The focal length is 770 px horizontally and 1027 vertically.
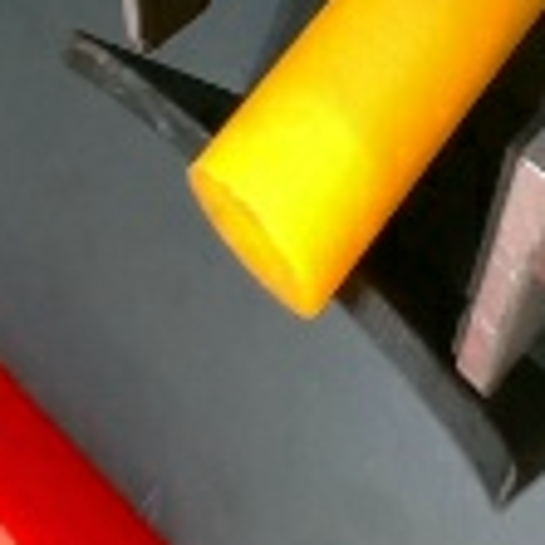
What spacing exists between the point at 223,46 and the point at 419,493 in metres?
0.12

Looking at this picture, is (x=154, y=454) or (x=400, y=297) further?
(x=154, y=454)

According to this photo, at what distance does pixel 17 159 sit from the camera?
0.30 m

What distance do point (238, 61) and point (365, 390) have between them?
8.7 centimetres

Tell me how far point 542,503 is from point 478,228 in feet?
0.18

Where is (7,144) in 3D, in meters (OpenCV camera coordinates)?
(-0.103, -0.037, 0.299)

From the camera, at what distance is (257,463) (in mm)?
236

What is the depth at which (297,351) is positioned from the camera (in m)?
0.23

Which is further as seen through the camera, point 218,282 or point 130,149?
point 130,149

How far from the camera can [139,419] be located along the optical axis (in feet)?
0.86

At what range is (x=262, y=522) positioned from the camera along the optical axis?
9.24 inches

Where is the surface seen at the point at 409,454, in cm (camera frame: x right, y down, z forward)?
(3.8, 3.7, 21.0)

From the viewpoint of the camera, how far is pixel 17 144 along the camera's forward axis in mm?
296

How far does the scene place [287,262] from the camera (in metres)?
0.14

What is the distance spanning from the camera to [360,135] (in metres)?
0.14

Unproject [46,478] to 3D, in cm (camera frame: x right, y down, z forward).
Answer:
(-7.5, 5.1, 25.3)

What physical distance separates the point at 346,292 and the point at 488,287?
42 mm

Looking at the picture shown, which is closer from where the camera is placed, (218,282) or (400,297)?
(400,297)

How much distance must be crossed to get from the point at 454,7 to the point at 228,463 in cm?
13.3

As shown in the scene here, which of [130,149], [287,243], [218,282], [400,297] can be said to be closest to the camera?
[287,243]

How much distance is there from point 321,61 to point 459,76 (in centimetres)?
2.7

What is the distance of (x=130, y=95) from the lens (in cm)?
17.8

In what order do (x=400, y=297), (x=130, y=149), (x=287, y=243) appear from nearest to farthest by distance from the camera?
(x=287, y=243) → (x=400, y=297) → (x=130, y=149)
